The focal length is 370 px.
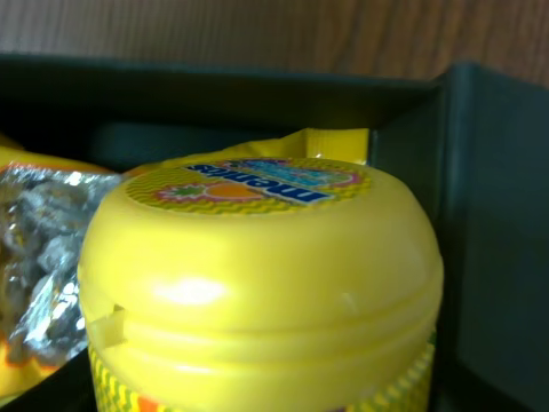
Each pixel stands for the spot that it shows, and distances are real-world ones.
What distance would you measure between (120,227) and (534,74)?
19.5 cm

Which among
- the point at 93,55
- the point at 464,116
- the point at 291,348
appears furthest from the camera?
the point at 93,55

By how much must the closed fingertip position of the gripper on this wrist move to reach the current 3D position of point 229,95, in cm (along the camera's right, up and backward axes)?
(-0.9, 6.8, -1.6)

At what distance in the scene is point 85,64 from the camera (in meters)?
0.092

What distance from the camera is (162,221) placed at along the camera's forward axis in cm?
6.0

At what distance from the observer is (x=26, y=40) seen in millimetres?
169

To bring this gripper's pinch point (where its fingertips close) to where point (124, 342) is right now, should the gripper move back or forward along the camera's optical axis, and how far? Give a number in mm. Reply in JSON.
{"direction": "back", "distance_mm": 36}

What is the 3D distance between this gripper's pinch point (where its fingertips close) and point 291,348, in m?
0.045

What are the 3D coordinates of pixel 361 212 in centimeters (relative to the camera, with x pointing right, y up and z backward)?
(1.5, -0.1, -6.3)

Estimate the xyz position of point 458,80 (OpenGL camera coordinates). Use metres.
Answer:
(0.046, 0.032, -0.095)

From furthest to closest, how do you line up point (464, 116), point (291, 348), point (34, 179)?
point (34, 179) > point (464, 116) > point (291, 348)

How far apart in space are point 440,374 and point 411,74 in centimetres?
14.4

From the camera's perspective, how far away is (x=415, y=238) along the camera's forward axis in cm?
6.7

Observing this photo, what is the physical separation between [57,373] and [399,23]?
0.609ft

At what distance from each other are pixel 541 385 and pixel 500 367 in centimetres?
1.5

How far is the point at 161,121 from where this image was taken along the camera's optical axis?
150 mm

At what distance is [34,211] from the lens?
128mm

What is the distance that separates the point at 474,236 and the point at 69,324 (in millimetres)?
135

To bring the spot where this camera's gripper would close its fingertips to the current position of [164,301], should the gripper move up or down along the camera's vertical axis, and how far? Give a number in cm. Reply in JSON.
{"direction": "up", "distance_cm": 2.0}

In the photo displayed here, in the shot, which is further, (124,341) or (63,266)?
(63,266)

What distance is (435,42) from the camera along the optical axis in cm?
17.4

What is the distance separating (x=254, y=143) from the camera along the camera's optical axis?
0.465 feet

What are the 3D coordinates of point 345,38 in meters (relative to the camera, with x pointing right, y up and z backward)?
(0.033, 0.078, -0.173)

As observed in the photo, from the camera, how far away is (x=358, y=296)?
0.057 meters

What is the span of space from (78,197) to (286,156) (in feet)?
0.250

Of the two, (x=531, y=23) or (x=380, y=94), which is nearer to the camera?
(x=380, y=94)
